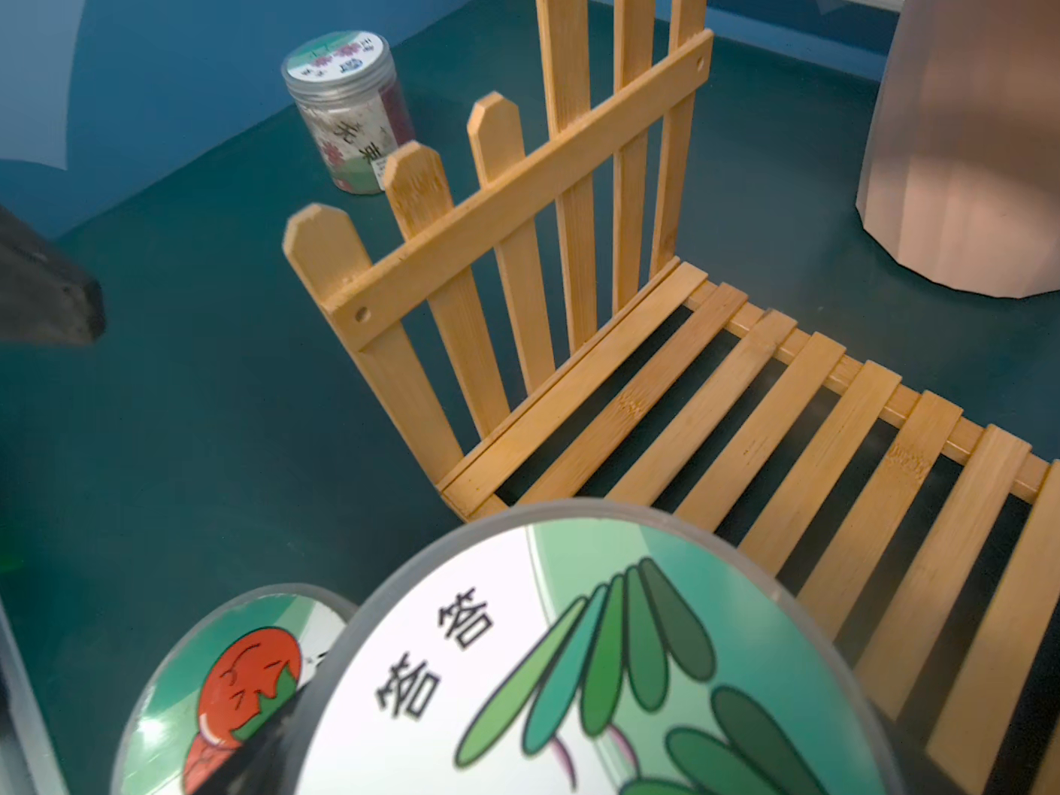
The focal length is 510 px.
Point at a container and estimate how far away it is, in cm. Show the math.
Pixel: (340, 73)
Edge pixels: (312, 132), (401, 89)
Apparent span = sqrt((401 - 312)**2 + (132 - 89)**2) = 99 px
True span ~ 7.7 cm
Depth = focal length * true span / apparent span = 510 * 7.7 / 99 = 39.7 cm
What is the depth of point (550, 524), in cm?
9.1
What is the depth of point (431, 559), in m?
0.087
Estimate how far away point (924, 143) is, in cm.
28.4
